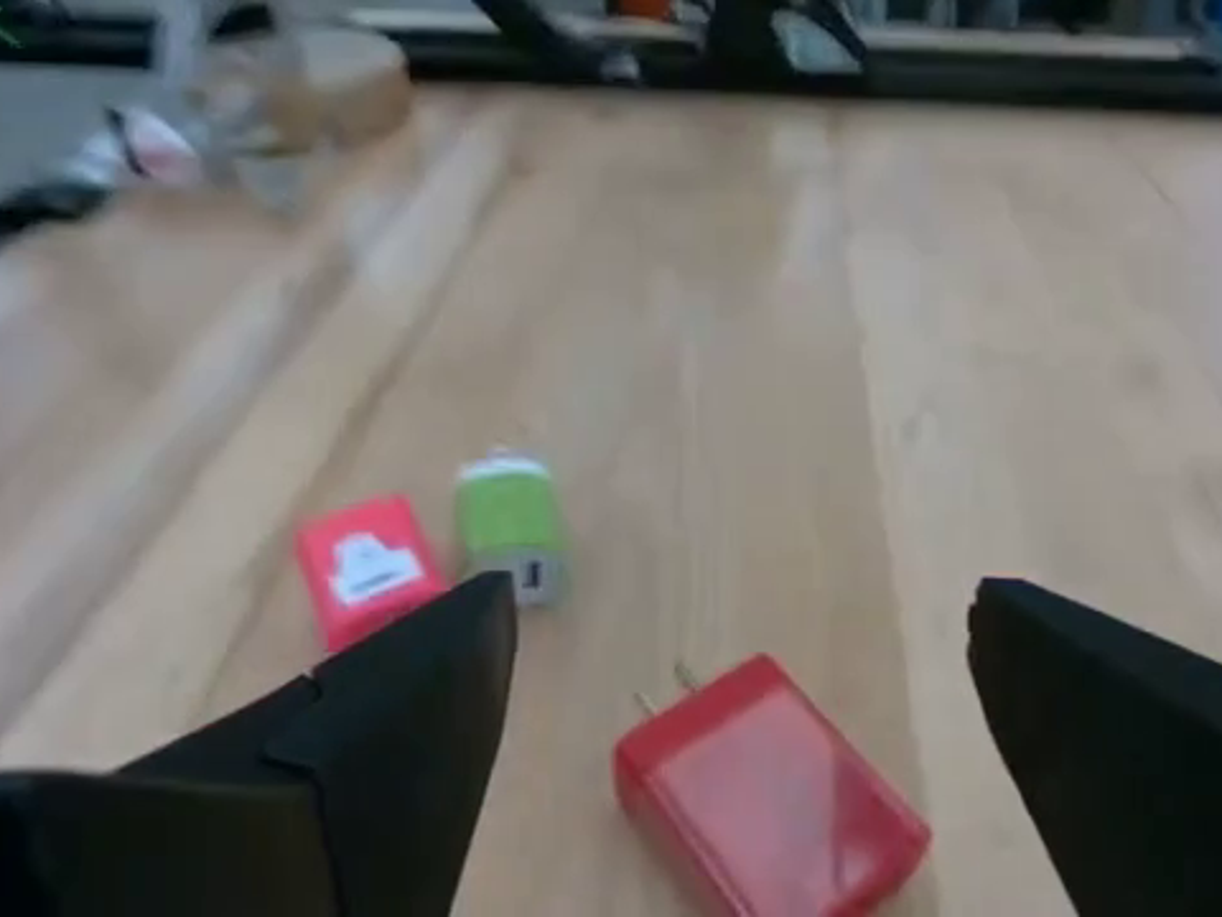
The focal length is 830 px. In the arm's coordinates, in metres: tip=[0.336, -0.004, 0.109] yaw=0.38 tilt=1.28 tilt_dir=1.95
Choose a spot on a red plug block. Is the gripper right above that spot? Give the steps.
Red plug block: at (793, 839)
Where the gripper would land: (708, 892)
Gap right in the picture ≈ 0.017 m
Gap up in the picture ≈ 0.010 m
Picture right, in the arm's axes = (cos(yaw), sin(yaw)) = (cos(0.38), sin(0.38)) = (0.929, 0.371)
Picture up, in the arm's axes = (-sin(yaw), cos(yaw)) = (-0.371, 0.929)
Move = gap right × picture right + gap up × picture up = 0.017 × (0.929, 0.371) + 0.010 × (-0.371, 0.929) = (0.012, 0.016) m
New position = tip + move = (0.336, -0.004) + (0.012, 0.016) = (0.348, 0.012) m
Length of the move = √(0.012² + 0.016²) = 0.02000 m
Lined up (within 0.02 m)? 0.02000 ≥ 0.02, so no
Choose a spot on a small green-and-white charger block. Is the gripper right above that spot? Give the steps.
Small green-and-white charger block: at (510, 523)
Where the gripper would land: (708, 892)
Gap right in the picture ≈ -0.052 m
Gap up in the picture ≈ 0.098 m
Picture right, in the arm's axes = (cos(yaw), sin(yaw)) = (cos(0.38), sin(0.38)) = (0.929, 0.371)
Picture up, in the arm's axes = (-sin(yaw), cos(yaw)) = (-0.371, 0.929)
Move = gap right × picture right + gap up × picture up = -0.052 × (0.929, 0.371) + 0.098 × (-0.371, 0.929) = (-0.085, 0.072) m
New position = tip + move = (0.336, -0.004) + (-0.085, 0.072) = (0.251, 0.068) m
Length of the move = √((-0.085)² + 0.072²) = 0.111 m
Lined up (within 0.02 m)? 0.111 ≥ 0.02, so no
